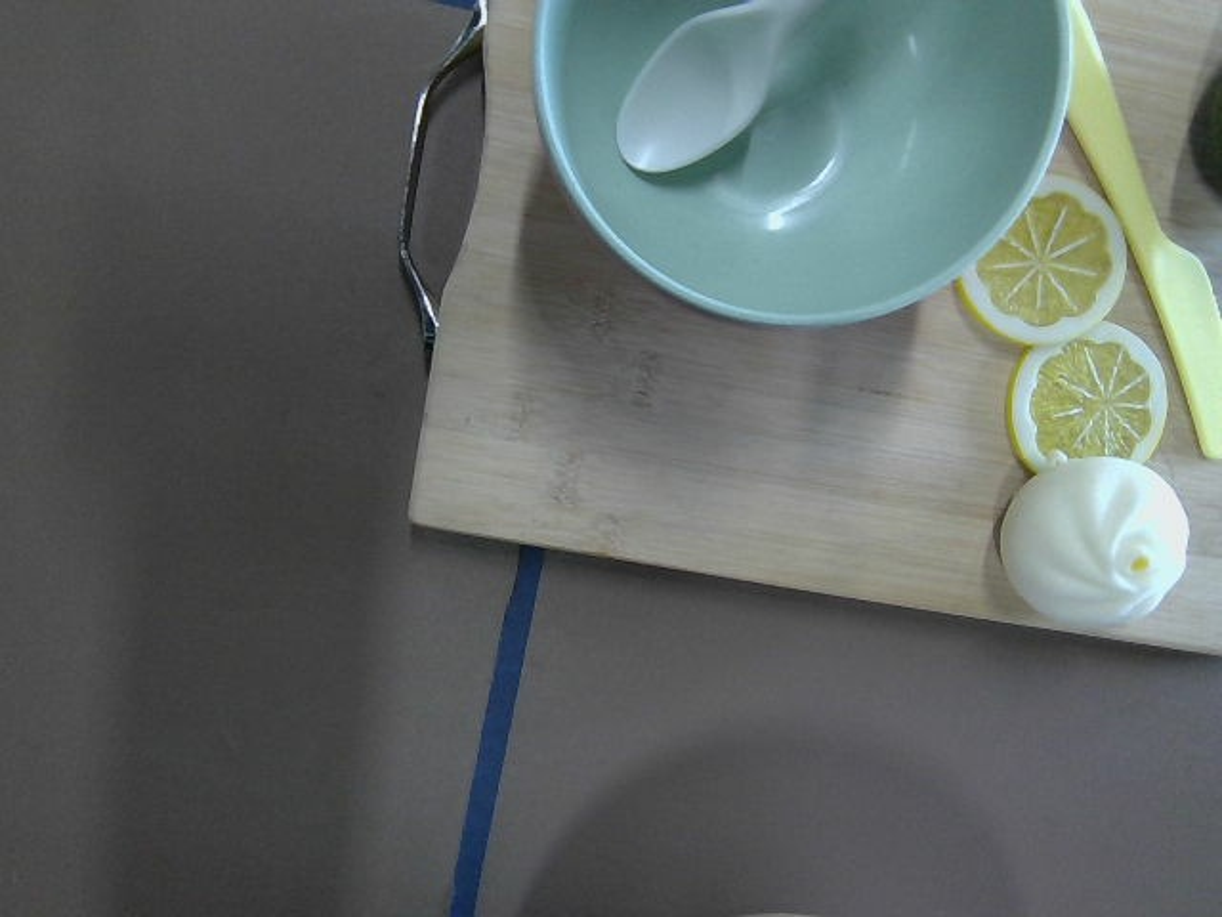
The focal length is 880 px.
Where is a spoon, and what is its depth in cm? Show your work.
Pixel: (697, 94)
Opposite edges: (664, 42), (761, 106)
Size in the image = sqrt((761 - 664)^2 + (106 - 42)^2) = 116 px
Physical size ≈ 3.4 cm
Distance = focal length * physical size / size in the image = 880 * 3.4 / 116 = 25.8 cm
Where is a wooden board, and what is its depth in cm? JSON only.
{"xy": [613, 421], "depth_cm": 30.0}
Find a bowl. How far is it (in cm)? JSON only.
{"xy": [898, 148], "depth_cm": 26.4}
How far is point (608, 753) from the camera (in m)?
0.322
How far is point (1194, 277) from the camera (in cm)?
31.0
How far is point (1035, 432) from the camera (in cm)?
31.1
